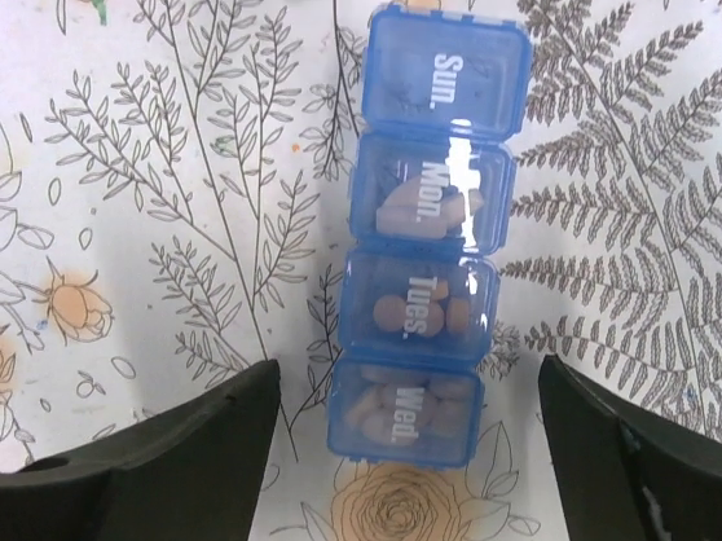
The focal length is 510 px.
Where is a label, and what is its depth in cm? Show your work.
Position in the image: (447, 66)
Endpoints: (444, 102), (449, 56)
Size in the image = √((449 - 444)² + (102 - 56)²) = 46 px
True size ≈ 1.1 cm
Depth = focal length × true size / size in the image = 510 × 1.1 / 46 = 12.2 cm
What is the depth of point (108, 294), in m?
0.149
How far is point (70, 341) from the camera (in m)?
0.151
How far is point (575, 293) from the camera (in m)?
0.152
